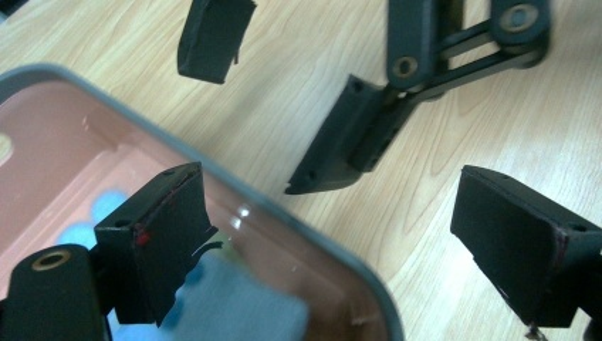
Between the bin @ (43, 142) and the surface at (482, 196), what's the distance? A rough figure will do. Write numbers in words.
Twenty-seven centimetres.
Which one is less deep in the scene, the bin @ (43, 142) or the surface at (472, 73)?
The surface at (472, 73).
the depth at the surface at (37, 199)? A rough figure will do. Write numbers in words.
Twenty-three centimetres.
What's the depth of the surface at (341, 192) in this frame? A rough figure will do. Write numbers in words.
Twenty-three centimetres.
